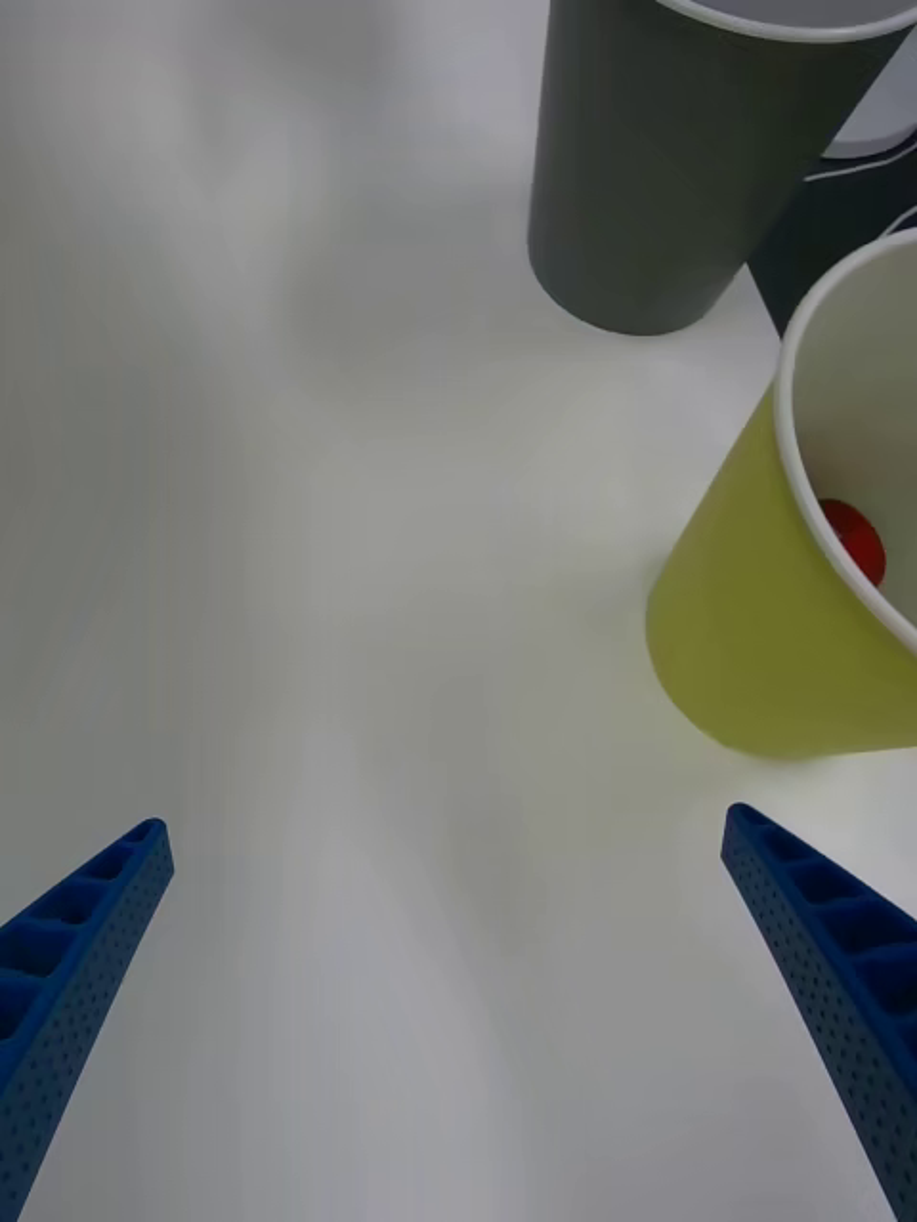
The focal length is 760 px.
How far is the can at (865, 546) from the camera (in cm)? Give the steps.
True size ~ 5.4 cm
Edge pixels: (833, 499), (884, 575)
Size in pixels = sqrt((884 - 833)**2 + (575 - 499)**2) = 92 px
Depth = focal length * true size / size in pixels = 760 * 5.4 / 92 = 44.6 cm
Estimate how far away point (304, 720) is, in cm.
44.3
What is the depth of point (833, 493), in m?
0.447
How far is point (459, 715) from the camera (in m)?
0.455
